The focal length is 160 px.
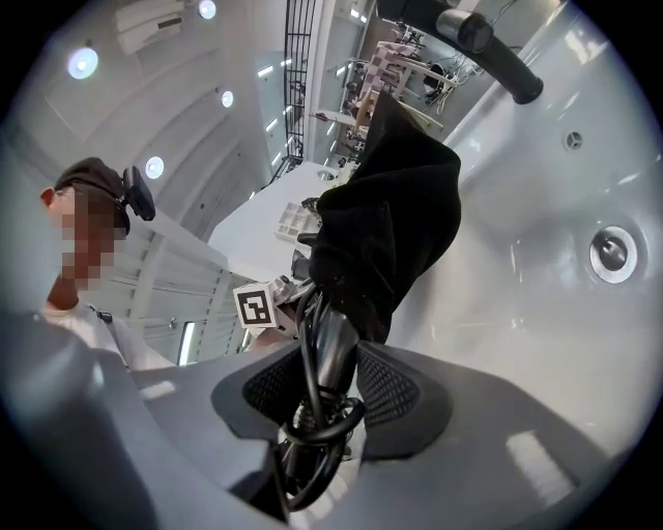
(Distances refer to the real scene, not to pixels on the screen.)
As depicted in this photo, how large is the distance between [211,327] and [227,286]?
1144 millimetres

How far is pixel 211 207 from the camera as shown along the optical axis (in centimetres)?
539.3

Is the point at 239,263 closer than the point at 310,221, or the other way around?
the point at 239,263

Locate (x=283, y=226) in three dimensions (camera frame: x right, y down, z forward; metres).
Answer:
(-1.220, -0.998, 3.830)

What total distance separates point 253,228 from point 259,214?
1.431 feet

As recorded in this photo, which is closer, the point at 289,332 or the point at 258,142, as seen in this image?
the point at 289,332

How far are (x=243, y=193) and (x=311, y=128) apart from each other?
465.6 cm

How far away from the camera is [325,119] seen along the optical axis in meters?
2.44

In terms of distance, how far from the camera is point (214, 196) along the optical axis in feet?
17.61

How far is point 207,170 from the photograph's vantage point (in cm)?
452.4

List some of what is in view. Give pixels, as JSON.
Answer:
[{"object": "hair dryer", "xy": [329, 348]}, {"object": "black bag", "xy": [399, 206]}]

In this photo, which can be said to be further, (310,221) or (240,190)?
(240,190)

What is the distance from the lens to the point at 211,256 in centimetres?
224.6

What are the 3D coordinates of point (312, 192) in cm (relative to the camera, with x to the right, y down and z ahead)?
(-54.5, -212.2, 426.3)

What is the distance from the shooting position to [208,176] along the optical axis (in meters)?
4.69

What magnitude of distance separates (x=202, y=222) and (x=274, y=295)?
7269 mm

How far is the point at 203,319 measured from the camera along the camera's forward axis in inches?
105.46

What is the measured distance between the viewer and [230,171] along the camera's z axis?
570.1 cm
